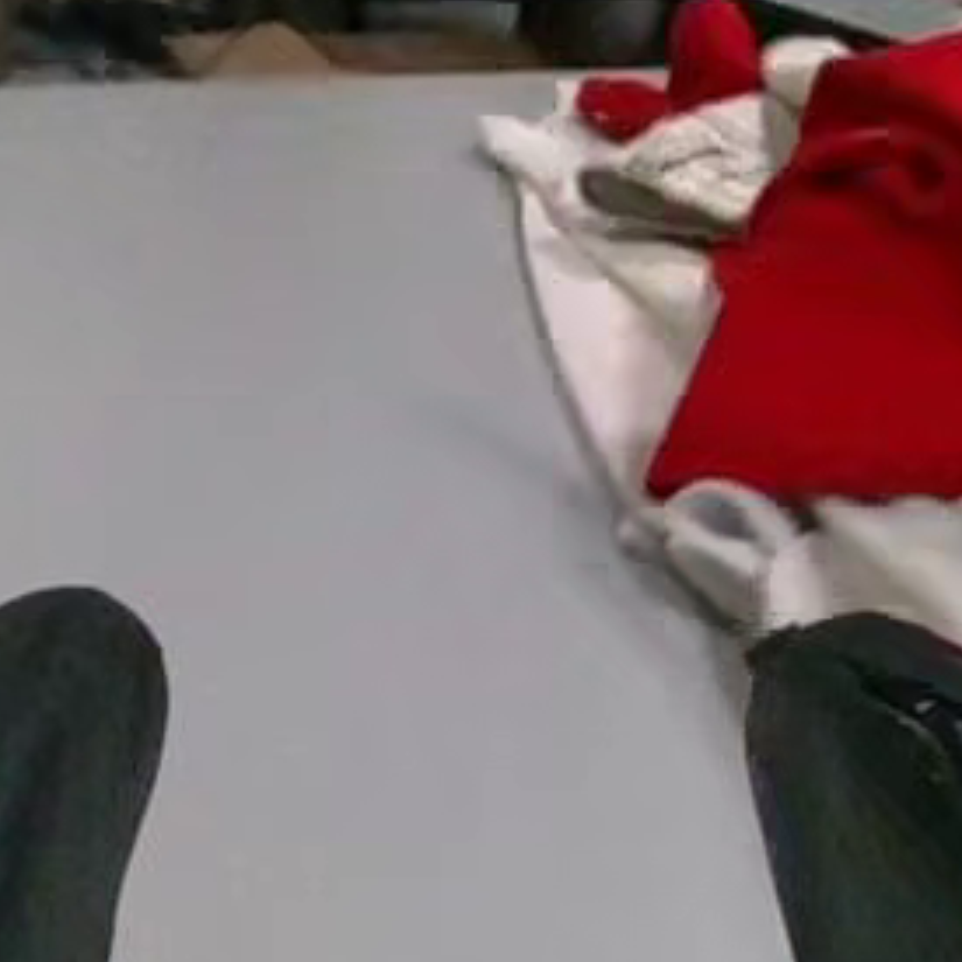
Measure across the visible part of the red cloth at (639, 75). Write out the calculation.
Real size ≈ 7.4 cm
Opposite edges: (577, 100), (753, 31)
Apparent size = √((753 - 577)² + (100 - 31)²) = 189 px
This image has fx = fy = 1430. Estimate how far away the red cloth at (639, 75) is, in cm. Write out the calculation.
Depth = focal length · real size / apparent size = 1430 · 7.4 / 189 = 56.0 cm
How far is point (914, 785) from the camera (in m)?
0.076
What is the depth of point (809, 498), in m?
0.282
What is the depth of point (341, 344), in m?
0.418
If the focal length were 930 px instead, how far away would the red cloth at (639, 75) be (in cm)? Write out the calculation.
Depth = focal length · real size / apparent size = 930 · 7.4 / 189 = 36.4 cm
